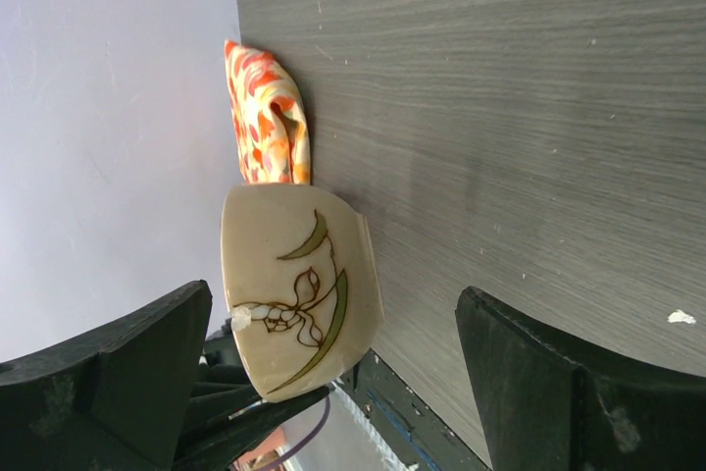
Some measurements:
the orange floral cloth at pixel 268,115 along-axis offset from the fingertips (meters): 0.294
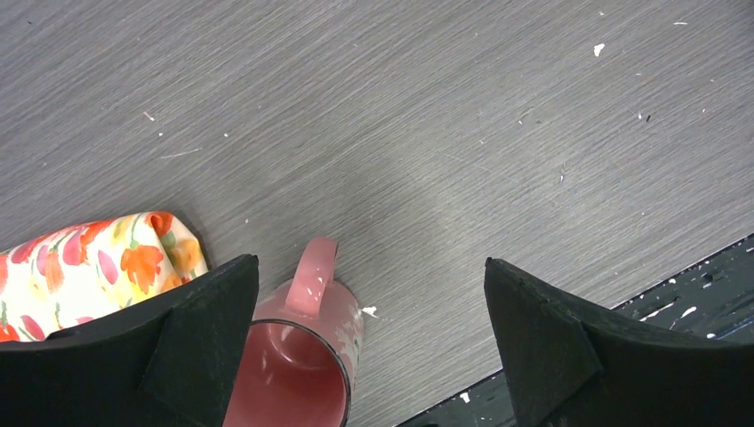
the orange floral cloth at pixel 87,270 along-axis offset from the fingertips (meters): 0.068
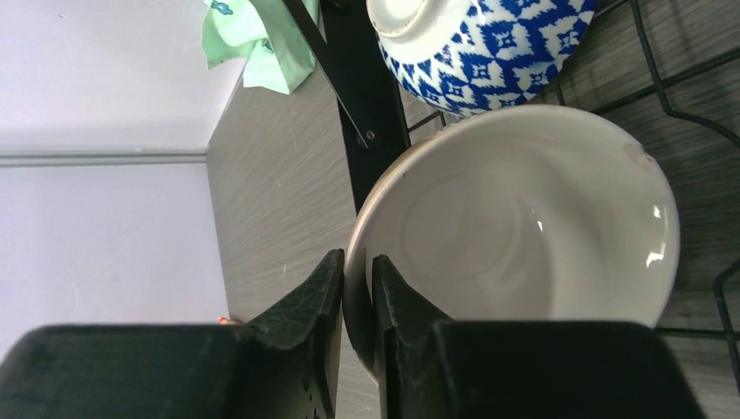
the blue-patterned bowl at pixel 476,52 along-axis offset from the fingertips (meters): 0.068
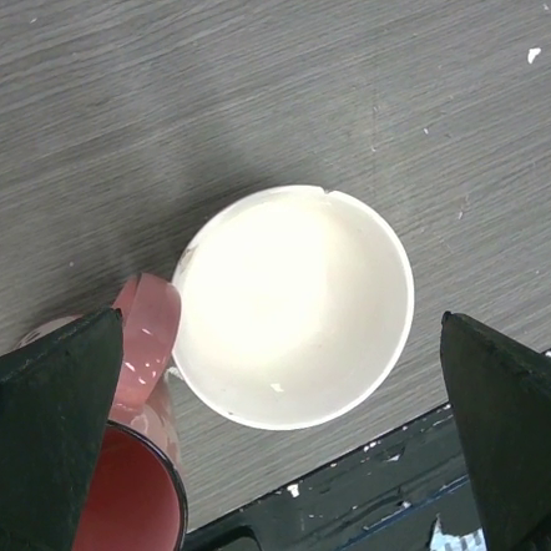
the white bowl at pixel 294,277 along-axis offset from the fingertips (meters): 0.101
